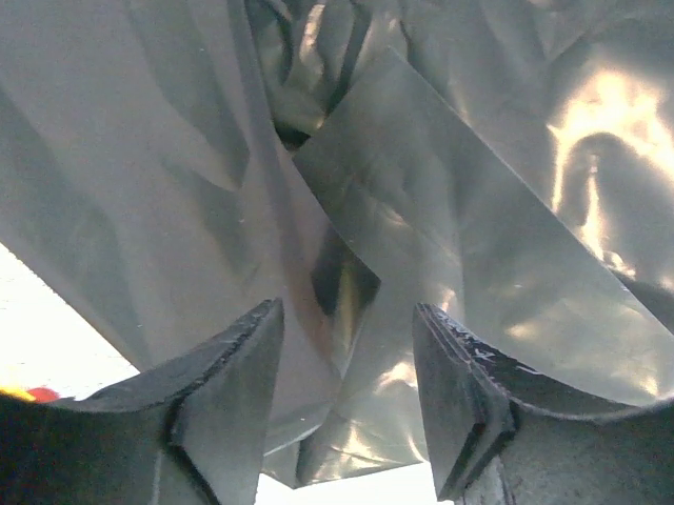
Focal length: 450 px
> What depth does the camera see pixel (451, 162) at, in cm?
21.2 centimeters
> camera distance: pixel (338, 270) less than pixel (229, 338)? Answer yes or no.
no
> What's the camera depth reading for pixel (618, 324), in cm?
20.9 centimeters
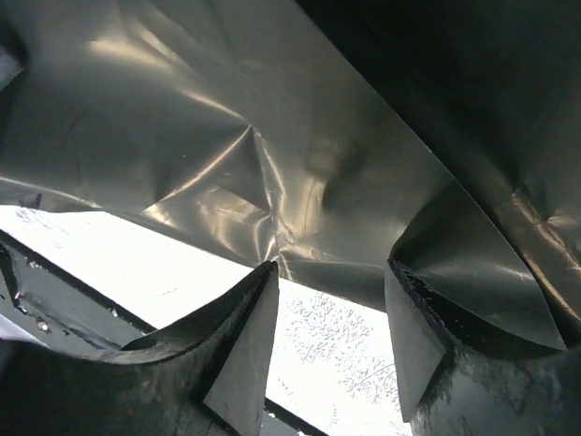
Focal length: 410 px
> What depth does the camera see pixel (413, 388) at, in cm?
9.3 centimeters
> What's the camera depth reading for pixel (30, 55), in cm?
15.7 centimeters
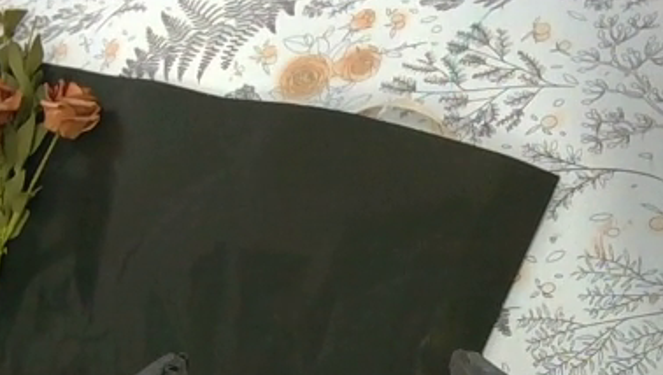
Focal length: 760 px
> What depth does the camera see pixel (551, 63) at, in cm?
46.9 centimeters
> What's the camera depth reading for pixel (255, 368), in cm?
43.0 centimeters
